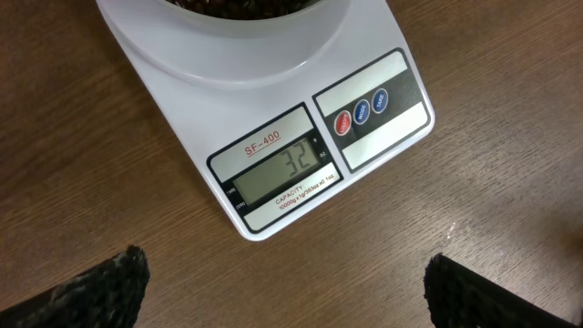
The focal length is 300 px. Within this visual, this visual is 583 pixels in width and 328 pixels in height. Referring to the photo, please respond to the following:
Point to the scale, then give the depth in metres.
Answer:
(274, 109), 0.174 metres

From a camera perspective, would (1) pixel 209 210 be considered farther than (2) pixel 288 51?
Yes

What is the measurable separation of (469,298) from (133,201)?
18.0cm

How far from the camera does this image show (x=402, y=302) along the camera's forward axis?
0.218 meters

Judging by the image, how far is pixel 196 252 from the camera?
19.0 cm

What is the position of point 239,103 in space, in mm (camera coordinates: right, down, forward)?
(-30, -35, 169)

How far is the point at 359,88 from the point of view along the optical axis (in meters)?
0.185

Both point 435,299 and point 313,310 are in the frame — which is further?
point 313,310

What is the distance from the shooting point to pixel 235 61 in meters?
0.157

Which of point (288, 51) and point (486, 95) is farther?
point (486, 95)

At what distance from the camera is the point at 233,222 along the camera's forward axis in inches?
7.05

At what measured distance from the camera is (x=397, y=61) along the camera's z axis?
0.620ft

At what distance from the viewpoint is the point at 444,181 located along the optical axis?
221 mm

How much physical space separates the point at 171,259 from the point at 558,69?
32.6 centimetres

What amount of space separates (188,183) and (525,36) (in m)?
0.277

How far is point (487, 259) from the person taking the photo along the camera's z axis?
23.0cm

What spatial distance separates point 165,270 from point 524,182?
0.275 m

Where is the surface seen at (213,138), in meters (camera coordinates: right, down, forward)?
(-0.045, -0.015, 0.169)
